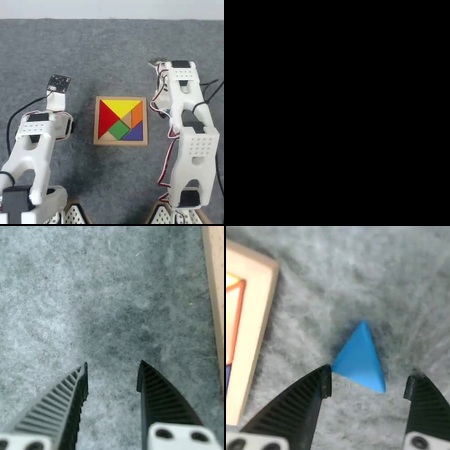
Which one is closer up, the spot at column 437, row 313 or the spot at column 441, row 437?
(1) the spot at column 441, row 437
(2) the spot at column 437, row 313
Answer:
1
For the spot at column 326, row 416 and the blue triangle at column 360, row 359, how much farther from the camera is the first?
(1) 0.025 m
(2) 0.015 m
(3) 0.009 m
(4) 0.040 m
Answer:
4
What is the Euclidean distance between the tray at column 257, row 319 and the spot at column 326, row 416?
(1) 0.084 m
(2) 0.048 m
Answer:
1
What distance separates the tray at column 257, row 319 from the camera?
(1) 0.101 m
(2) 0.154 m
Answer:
1
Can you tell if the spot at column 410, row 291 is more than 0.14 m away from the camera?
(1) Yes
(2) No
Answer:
2
